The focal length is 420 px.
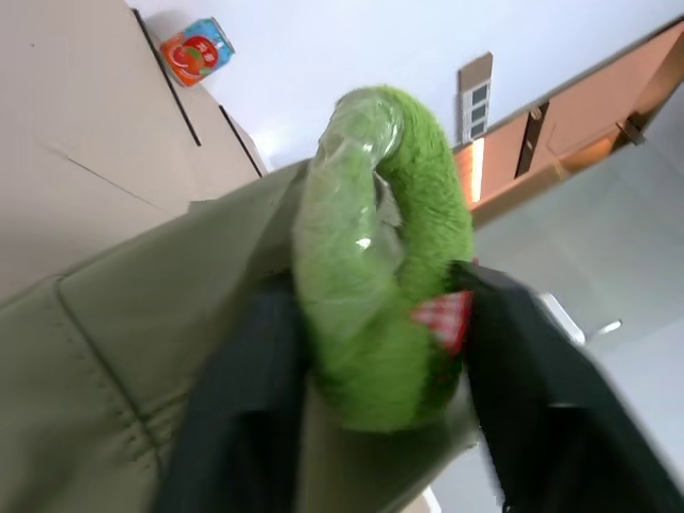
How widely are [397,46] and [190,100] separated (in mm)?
434

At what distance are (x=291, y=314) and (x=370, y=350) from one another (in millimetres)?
17

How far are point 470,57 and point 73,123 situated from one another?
2.862 ft

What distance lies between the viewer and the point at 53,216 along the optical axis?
0.713ft

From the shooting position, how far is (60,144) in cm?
25.4

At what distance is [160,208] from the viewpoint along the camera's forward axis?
1.098 ft

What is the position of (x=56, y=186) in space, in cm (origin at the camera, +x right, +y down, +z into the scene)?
(-16.0, -4.0, 23.1)

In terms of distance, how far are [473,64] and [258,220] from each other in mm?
994

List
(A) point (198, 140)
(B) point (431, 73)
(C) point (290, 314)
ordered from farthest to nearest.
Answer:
(B) point (431, 73), (A) point (198, 140), (C) point (290, 314)

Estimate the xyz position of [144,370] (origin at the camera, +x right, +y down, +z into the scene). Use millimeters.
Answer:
(-46, 26, 96)

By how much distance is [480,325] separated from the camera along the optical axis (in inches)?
3.20

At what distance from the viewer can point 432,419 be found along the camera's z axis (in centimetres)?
8.2

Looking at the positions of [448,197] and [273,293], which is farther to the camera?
[448,197]

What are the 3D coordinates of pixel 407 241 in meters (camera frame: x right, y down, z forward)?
(0.015, -0.004, 0.100)

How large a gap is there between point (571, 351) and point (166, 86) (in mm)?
557

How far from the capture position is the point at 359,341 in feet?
0.264

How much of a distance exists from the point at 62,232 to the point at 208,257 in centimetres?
16.6

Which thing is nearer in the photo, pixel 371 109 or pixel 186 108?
pixel 371 109

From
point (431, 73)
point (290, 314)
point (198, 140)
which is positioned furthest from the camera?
point (431, 73)

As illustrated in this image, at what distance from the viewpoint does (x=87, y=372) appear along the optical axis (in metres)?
0.090

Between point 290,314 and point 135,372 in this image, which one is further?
point 135,372

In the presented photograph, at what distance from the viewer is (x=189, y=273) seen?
0.318 ft

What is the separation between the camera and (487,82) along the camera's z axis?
1.016 meters
